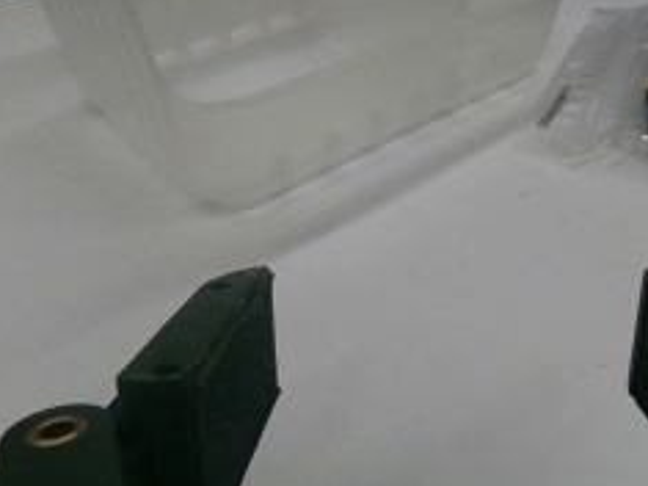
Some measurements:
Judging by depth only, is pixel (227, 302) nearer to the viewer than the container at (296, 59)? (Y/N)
Y

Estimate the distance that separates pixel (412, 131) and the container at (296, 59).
8.9 cm

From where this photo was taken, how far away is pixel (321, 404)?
18.4 cm

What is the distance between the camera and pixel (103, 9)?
20.8 cm

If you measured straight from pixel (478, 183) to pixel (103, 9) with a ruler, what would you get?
15.7 cm

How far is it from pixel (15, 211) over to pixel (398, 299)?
15.5 cm

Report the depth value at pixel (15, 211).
25.2 cm

